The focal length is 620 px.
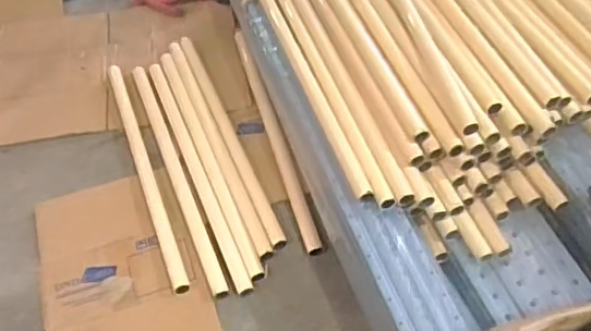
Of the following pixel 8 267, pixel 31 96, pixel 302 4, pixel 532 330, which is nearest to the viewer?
pixel 532 330

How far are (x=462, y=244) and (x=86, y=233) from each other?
63.8cm

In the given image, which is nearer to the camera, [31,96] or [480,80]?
[480,80]

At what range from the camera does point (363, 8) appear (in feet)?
3.66

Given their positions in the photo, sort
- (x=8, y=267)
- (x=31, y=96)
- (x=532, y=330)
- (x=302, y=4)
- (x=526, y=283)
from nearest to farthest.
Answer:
1. (x=532, y=330)
2. (x=526, y=283)
3. (x=8, y=267)
4. (x=302, y=4)
5. (x=31, y=96)

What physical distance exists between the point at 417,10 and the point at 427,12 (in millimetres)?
19

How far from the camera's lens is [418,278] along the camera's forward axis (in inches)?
33.60

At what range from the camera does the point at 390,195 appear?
0.91 metres

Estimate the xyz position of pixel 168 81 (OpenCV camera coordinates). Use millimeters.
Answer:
(-270, -180, 1305)

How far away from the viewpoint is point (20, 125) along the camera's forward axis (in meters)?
1.26

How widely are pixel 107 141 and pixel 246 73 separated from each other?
1.069ft

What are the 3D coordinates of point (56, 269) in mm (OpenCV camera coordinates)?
(-406, 176, 1036)

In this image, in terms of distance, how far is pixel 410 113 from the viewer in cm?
95.6

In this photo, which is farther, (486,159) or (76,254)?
(76,254)

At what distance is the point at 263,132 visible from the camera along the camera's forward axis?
3.955 ft

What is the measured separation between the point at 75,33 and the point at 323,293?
89.1 centimetres

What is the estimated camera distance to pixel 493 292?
913 mm

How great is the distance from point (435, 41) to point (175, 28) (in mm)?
646

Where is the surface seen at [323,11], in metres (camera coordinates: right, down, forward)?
(0.052, -0.289, 1.155)

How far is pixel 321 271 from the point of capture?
40.37 inches

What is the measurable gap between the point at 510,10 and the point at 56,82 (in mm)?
944

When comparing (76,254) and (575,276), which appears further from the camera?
(76,254)

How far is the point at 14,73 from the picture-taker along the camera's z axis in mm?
1375
